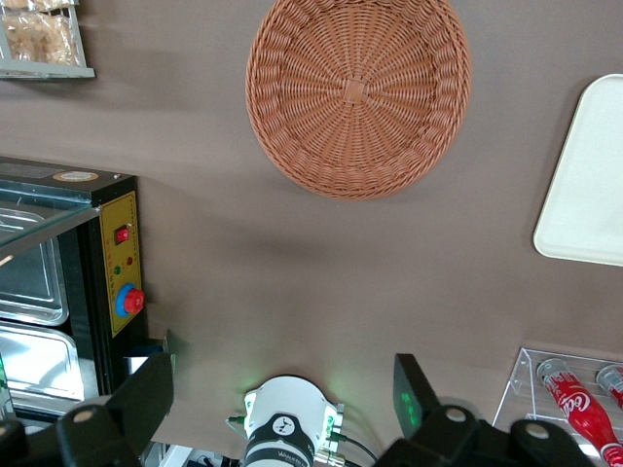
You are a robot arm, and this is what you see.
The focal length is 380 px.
### Find the depth of point x=384, y=37. (Unit: cm) Number only.
50.9

### If you stretched a string from point x=380, y=128 straight to point x=127, y=446, how long would it be in cm? Number only.
52.7

### Estimate the distance from the camera to point x=378, y=199. (Unit: cm) Number only.
59.8

### Could you figure out which of point x=127, y=446 and point x=552, y=393 is farther away?
point x=552, y=393

### Distance from camera: which is greater, point x=380, y=128 or point x=129, y=319?
point x=129, y=319

### how far point x=384, y=37 from point x=378, y=199
(Unit: cm) Number only.
23.0

### Checking: how far is point x=504, y=64 from my camera right now in cm? Number only.
50.8

